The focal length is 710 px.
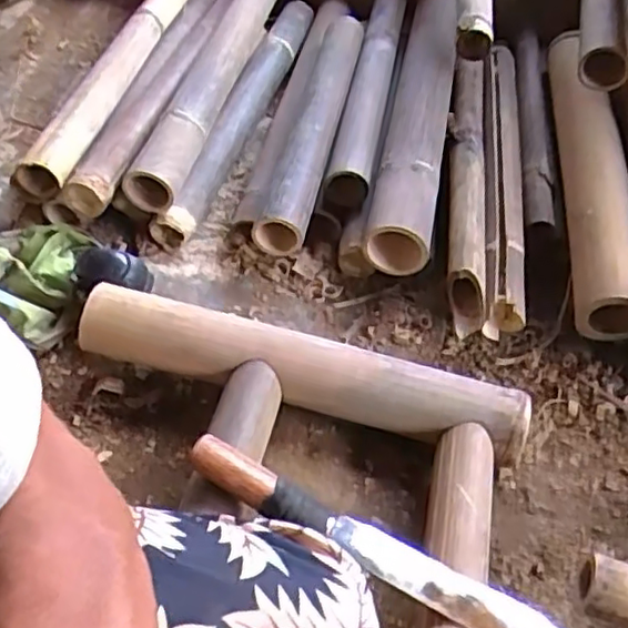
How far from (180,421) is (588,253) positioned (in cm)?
54.1

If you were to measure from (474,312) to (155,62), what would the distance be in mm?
650

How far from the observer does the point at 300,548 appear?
20.79 inches

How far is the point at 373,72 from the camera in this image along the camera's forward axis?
3.440ft

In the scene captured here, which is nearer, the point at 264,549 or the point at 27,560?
the point at 27,560

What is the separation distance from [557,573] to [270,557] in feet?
1.159

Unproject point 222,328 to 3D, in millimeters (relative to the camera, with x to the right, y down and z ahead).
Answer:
(-96, 15, 747)

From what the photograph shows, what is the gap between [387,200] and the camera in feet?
2.893

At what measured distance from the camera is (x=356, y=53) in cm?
109.8

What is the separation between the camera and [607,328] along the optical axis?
829 millimetres

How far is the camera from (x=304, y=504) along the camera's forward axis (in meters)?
0.627

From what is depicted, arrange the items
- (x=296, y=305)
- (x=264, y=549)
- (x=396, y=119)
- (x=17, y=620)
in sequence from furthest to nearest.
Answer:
(x=396, y=119), (x=296, y=305), (x=264, y=549), (x=17, y=620)

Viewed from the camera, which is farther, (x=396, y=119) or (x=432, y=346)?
(x=396, y=119)

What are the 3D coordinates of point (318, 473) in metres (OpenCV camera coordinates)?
(0.005, 0.164, 0.748)

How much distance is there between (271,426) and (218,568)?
0.260 metres

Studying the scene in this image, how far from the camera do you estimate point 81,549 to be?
0.781 ft

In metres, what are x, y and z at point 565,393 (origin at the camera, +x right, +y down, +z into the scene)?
(0.292, 0.092, 0.841)

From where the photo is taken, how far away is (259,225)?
875mm

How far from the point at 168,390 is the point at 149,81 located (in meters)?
0.520

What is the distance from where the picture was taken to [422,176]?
90.0cm

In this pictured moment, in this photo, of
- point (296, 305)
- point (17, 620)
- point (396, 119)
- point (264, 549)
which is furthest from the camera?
point (396, 119)

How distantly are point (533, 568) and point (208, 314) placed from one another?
414 millimetres

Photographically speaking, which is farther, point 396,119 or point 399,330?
point 396,119
